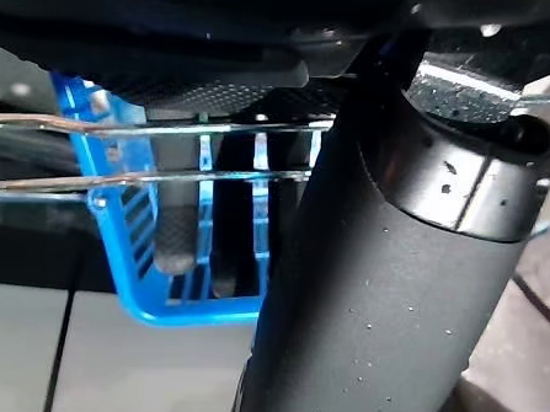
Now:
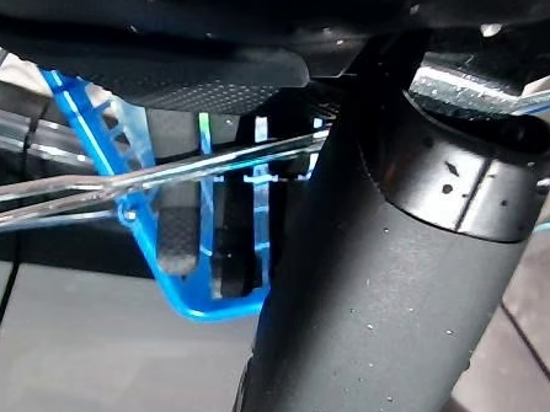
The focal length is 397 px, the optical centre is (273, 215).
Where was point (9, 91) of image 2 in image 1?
hidden
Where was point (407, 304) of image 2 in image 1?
moved
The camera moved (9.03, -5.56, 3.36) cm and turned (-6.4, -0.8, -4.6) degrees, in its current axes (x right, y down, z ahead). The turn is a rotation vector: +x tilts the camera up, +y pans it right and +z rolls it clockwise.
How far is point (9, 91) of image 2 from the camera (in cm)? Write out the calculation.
Match in image 1: hidden, so can't triangulate
Depth ≈ 57.6 cm
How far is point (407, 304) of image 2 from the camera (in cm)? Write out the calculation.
Match in image 1: it moved, so can't triangulate
Depth ≈ 7.1 cm
